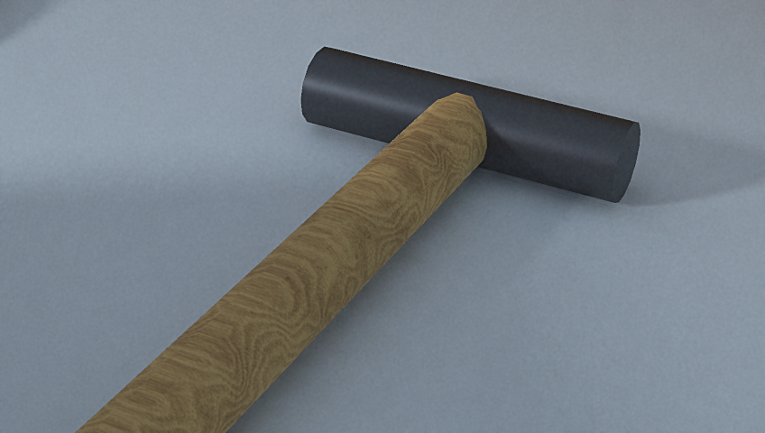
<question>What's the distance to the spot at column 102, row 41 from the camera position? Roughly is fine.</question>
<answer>590 mm</answer>
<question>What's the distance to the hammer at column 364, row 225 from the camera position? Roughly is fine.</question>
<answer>434 mm</answer>
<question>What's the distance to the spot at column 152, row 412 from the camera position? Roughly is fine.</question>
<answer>353 mm</answer>
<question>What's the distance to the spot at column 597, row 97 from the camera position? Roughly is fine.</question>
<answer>569 mm</answer>
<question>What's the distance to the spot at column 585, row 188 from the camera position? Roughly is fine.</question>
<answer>493 mm</answer>
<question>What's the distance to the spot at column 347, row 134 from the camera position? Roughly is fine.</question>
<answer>533 mm</answer>
